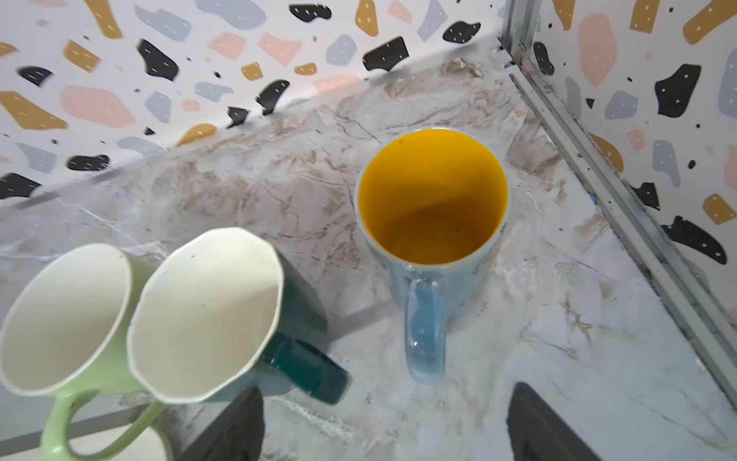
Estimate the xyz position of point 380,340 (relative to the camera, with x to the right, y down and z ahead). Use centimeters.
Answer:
(1.0, 8.1, 25.4)

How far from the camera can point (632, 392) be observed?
0.204 metres

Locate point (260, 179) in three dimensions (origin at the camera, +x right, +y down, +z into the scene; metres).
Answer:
(-0.116, -0.053, 0.352)

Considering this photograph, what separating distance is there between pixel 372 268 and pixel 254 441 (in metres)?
0.194

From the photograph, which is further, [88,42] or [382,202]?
[88,42]

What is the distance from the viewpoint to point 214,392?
5.93 inches

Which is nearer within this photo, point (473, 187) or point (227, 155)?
point (473, 187)

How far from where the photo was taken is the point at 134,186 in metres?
0.385

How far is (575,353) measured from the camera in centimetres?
22.1

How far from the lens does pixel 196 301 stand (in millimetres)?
204

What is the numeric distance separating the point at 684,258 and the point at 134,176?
1.897 feet

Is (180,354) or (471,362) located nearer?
(180,354)

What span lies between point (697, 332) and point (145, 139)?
575mm

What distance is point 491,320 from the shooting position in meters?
0.242

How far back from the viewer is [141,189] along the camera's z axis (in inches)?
15.01

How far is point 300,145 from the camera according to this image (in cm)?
36.0

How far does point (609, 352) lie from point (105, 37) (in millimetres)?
501
